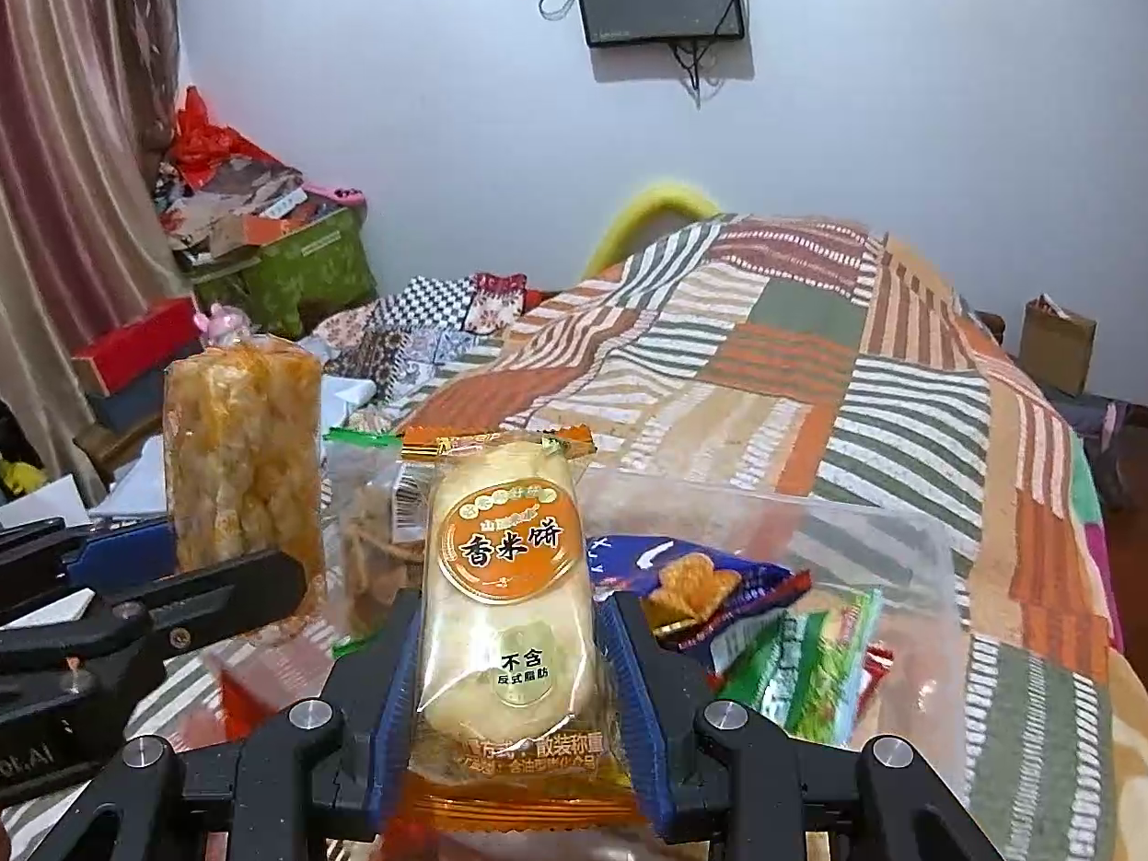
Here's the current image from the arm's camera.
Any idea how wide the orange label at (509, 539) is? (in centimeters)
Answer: about 3 centimetres
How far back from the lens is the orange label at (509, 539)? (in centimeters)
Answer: about 11 centimetres
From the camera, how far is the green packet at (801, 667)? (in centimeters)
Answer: about 16 centimetres
